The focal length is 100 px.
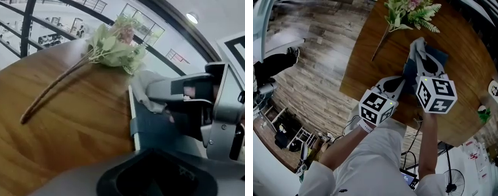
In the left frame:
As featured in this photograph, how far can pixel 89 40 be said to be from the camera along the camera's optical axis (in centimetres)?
23.3

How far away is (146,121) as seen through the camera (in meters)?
0.139

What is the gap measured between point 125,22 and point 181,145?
0.290 m

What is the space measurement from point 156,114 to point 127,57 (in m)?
0.170

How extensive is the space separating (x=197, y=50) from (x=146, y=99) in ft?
1.664

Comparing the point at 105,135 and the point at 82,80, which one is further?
the point at 82,80

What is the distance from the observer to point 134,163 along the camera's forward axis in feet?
0.246

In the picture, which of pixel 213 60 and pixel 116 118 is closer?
pixel 116 118

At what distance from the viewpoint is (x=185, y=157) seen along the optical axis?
0.070 metres

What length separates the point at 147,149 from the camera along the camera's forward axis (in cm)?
9.9

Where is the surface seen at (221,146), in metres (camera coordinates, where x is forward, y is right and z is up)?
(0.061, 0.096, -0.051)

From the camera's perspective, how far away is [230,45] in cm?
5.5

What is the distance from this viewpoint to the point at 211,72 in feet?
0.259

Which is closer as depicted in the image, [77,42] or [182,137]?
[182,137]

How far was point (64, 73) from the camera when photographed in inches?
5.35

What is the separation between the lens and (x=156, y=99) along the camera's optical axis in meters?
0.142

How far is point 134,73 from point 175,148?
0.680ft

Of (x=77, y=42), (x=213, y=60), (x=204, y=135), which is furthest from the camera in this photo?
(x=213, y=60)

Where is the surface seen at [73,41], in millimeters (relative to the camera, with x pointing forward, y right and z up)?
(234, -127, 137)

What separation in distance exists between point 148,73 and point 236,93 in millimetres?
139

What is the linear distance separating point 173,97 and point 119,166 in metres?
0.097

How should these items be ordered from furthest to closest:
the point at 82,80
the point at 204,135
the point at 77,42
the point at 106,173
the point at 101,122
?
the point at 77,42, the point at 82,80, the point at 101,122, the point at 204,135, the point at 106,173

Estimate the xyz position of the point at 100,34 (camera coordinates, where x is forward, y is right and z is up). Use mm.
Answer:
(210, -56, 141)
